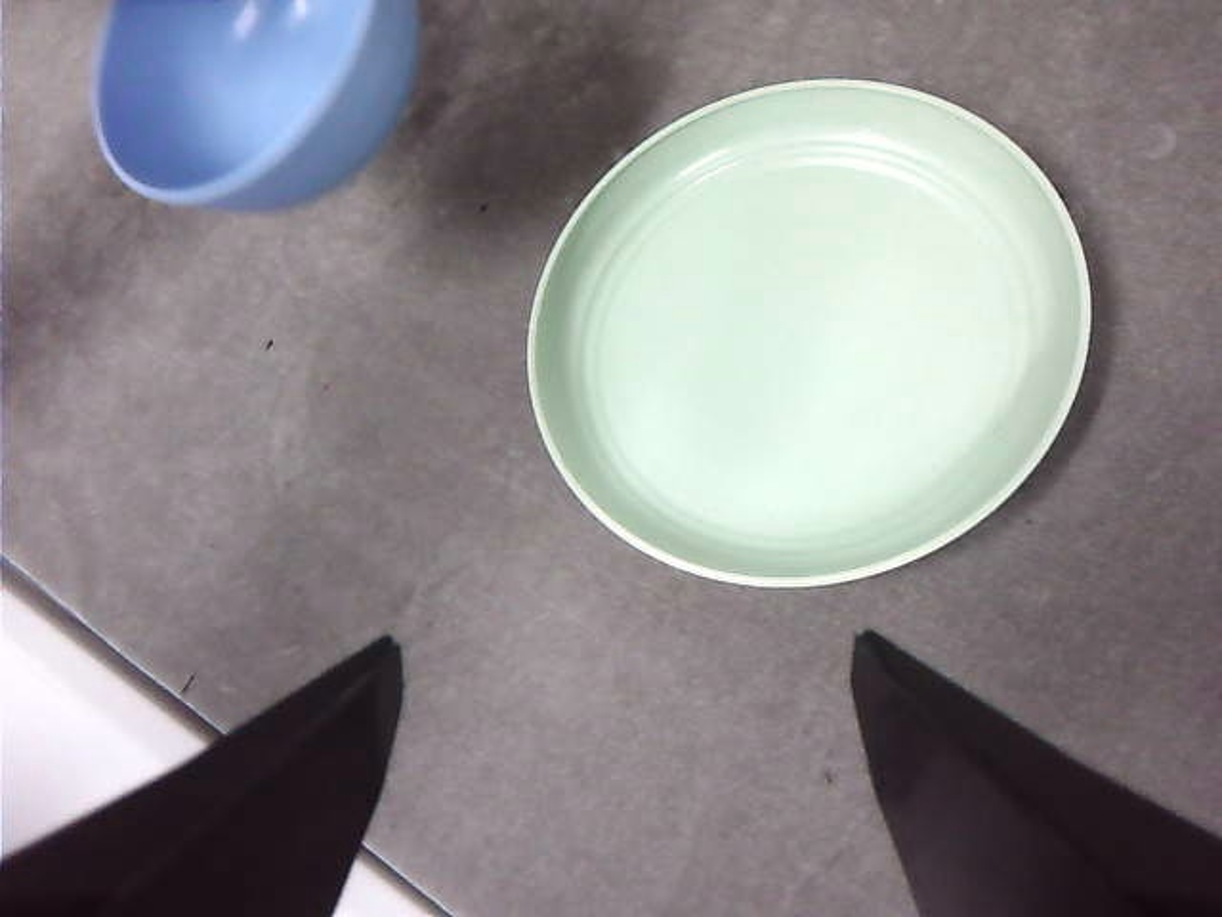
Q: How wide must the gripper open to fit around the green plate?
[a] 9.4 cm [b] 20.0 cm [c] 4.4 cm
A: b
